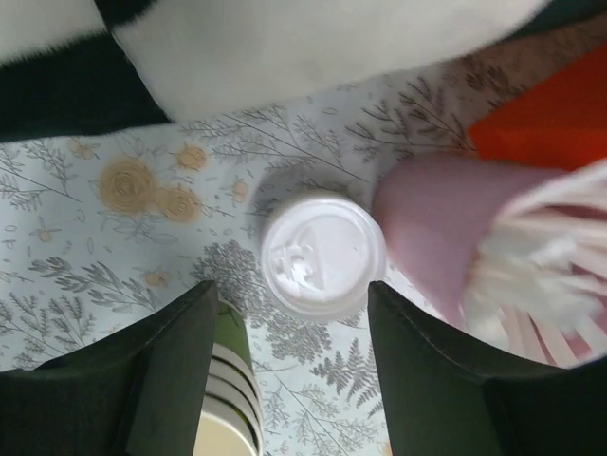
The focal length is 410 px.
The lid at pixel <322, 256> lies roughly 6 in from the fingertips.
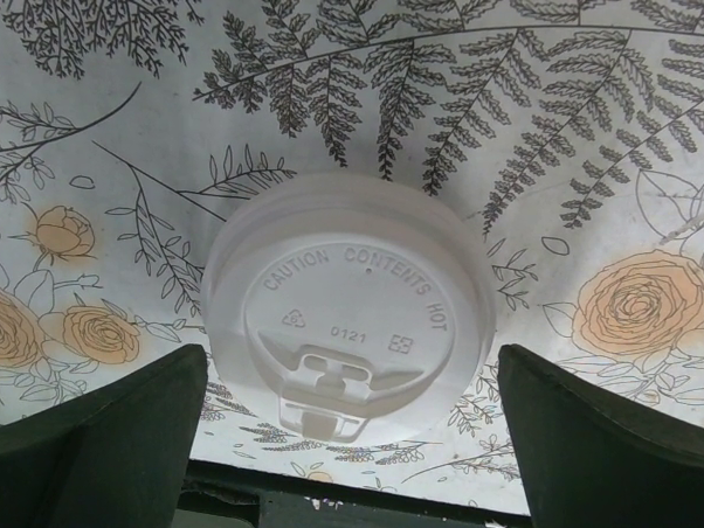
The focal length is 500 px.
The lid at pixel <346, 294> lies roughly 1 in from the fingertips.
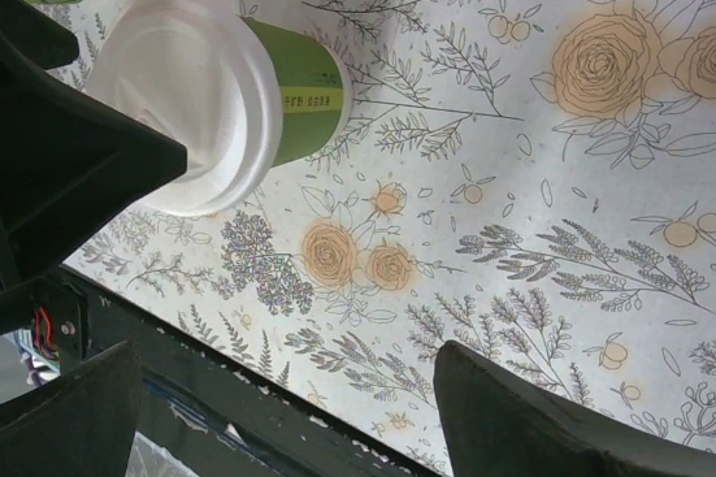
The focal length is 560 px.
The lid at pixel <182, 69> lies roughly 5 in from the fingertips.
